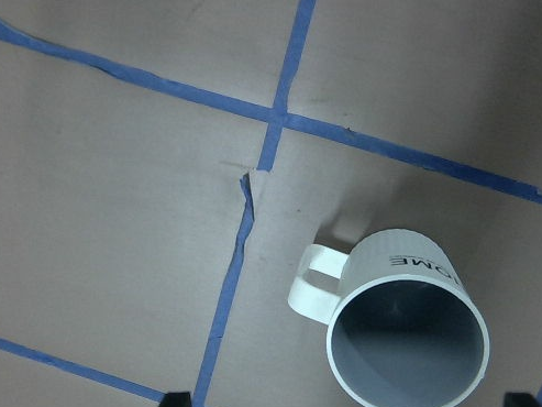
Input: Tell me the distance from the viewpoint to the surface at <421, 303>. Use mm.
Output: 345 mm
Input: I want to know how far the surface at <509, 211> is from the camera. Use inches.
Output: 12.9 in
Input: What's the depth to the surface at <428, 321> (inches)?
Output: 13.4 in
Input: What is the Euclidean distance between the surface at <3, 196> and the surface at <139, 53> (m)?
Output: 0.149 m
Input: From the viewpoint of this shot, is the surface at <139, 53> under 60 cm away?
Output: yes
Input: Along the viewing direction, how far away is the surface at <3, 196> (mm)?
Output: 386 mm
